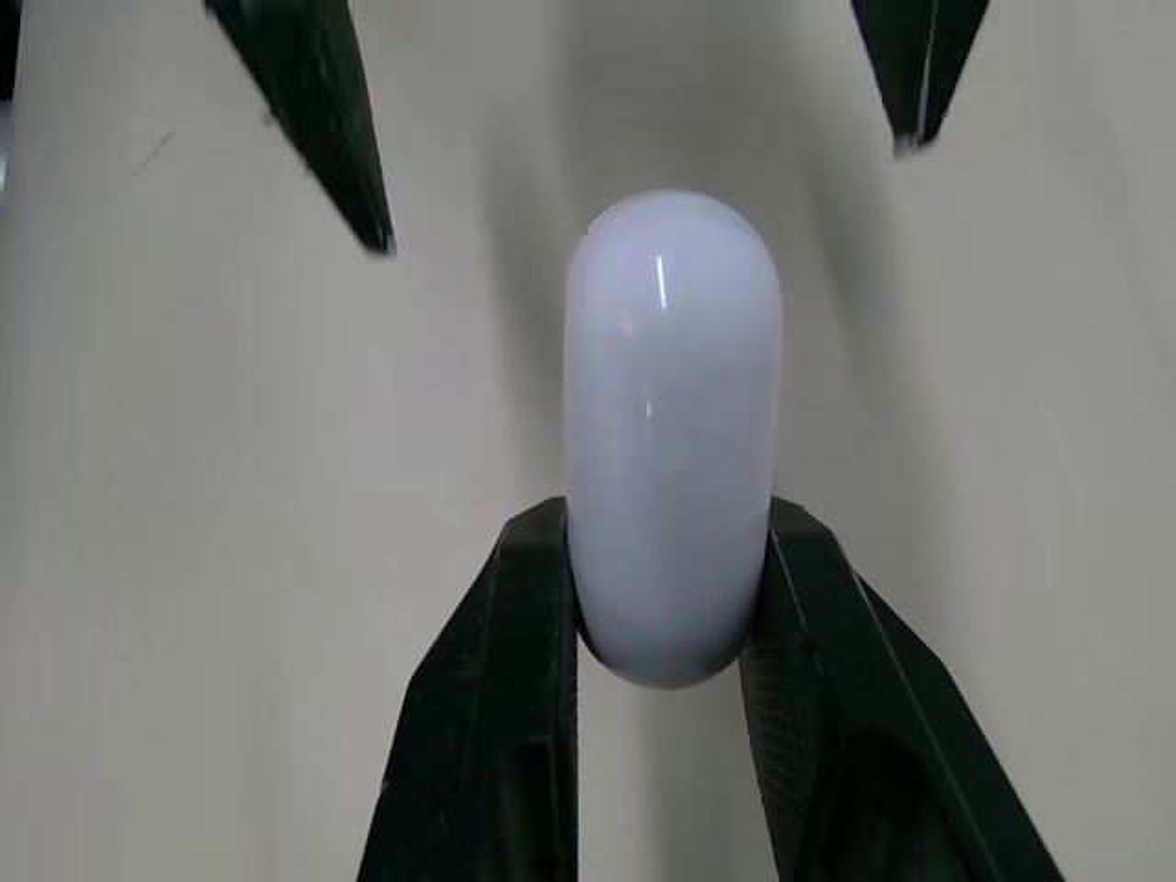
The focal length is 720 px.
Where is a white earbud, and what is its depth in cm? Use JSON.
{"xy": [675, 316], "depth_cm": 6.6}
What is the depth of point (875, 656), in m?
0.06
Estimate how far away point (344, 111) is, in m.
0.09
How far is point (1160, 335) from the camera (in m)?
0.18
